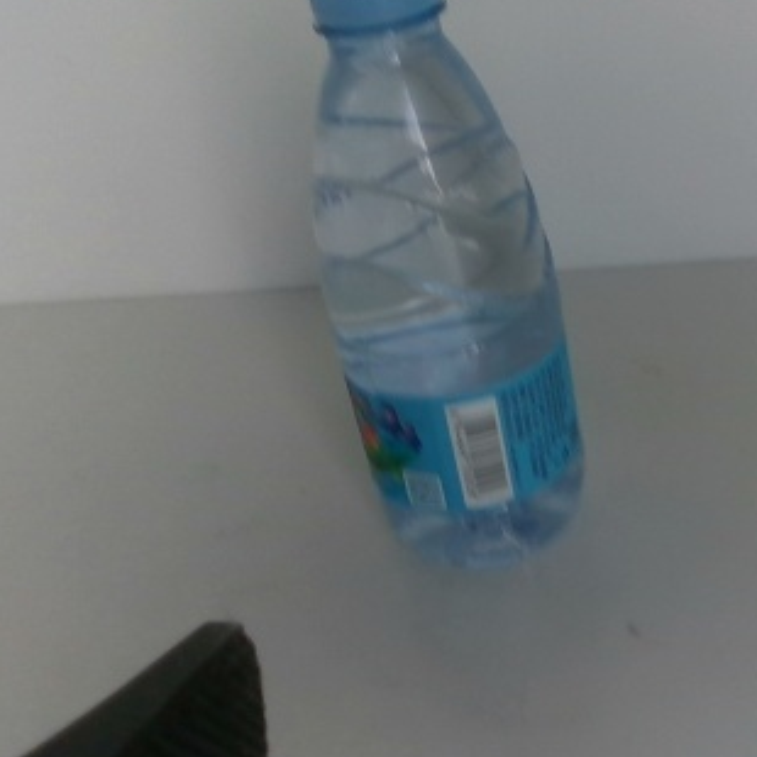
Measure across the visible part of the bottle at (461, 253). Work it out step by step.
Physical span ≈ 6.7 cm
Edges: (323, 281), (546, 237)
Span in the image = √((546 − 323)² + (281 − 237)²) = 227 px
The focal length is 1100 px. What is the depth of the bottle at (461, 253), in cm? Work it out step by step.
Distance from the camera = focal length × physical span ÷ span in the image = 1100 × 6.7 ÷ 227 = 32.5 cm
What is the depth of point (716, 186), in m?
0.484
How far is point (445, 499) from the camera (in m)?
0.331
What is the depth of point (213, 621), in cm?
34.4
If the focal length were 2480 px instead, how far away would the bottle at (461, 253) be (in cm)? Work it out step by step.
Distance from the camera = focal length × physical span ÷ span in the image = 2480 × 6.7 ÷ 227 = 73.2 cm
